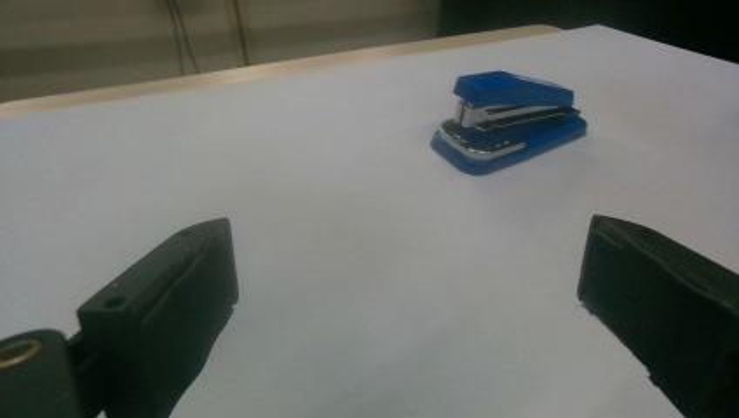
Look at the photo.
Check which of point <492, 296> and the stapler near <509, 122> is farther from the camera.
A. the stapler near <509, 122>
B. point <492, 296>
A.
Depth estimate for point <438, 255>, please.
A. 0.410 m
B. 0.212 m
B.
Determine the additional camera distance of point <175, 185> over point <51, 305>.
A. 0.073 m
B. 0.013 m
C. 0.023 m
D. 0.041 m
A.
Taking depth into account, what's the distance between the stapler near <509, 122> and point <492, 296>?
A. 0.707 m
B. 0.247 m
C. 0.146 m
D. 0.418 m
C.
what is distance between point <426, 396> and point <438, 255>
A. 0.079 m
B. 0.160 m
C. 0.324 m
A.
